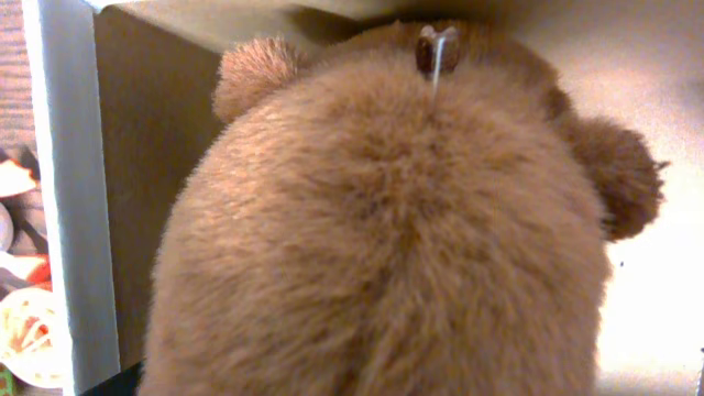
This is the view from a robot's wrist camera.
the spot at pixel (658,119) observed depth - 13.2 centimeters.
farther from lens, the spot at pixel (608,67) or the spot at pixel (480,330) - The spot at pixel (608,67).
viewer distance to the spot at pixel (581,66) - 13.3 centimeters.
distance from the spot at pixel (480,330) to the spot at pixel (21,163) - 23.8 centimeters.
